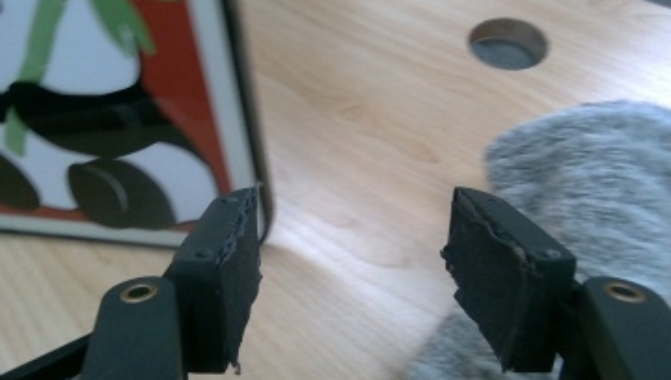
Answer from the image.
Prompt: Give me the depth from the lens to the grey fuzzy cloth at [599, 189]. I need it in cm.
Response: 12.8

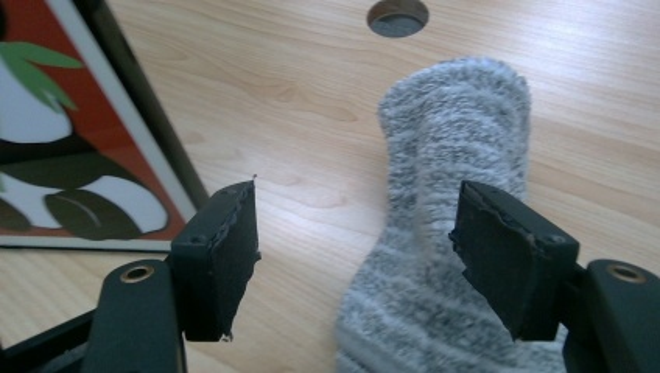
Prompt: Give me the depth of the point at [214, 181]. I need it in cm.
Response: 22.8

